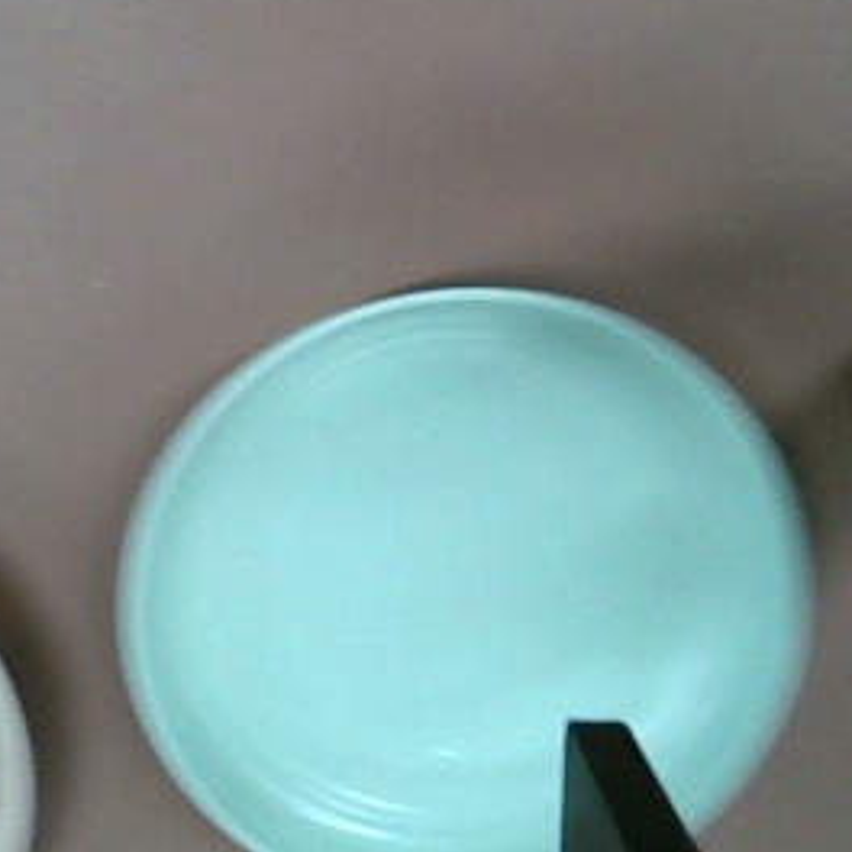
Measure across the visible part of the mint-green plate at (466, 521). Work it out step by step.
True span ≈ 20.1 cm
Edge pixels: (163, 757), (764, 436)
Apparent span = √((764 - 163)² + (757 - 436)²) = 681 px
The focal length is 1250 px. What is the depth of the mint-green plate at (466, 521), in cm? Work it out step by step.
Distance = focal length · true span / apparent span = 1250 · 20.1 / 681 = 36.9 cm
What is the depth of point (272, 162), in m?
0.367
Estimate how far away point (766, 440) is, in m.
0.382
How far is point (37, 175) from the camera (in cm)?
36.9
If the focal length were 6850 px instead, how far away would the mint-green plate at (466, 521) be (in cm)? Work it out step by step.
Distance = focal length · true span / apparent span = 6850 · 20.1 / 681 = 202.2 cm
